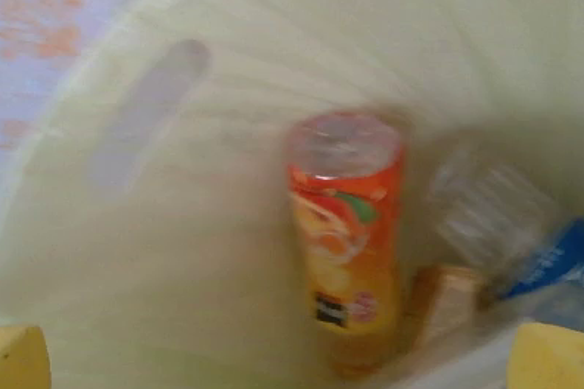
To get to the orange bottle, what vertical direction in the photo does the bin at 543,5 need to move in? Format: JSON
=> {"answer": "down"}
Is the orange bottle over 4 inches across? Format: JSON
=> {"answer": false}
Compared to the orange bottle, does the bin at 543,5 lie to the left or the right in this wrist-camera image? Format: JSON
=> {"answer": "right"}
